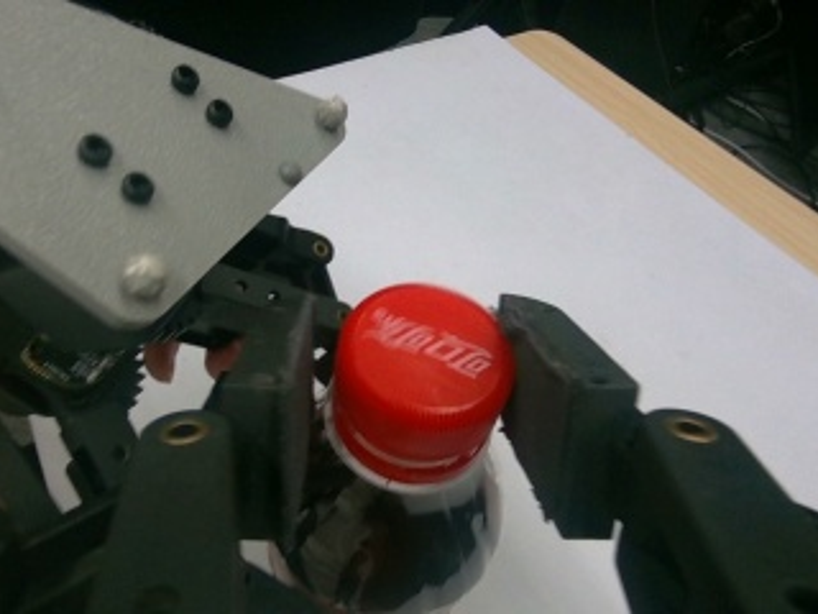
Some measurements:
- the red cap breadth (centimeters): 3.2
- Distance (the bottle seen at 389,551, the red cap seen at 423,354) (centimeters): 4.6
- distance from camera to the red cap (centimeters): 10.7
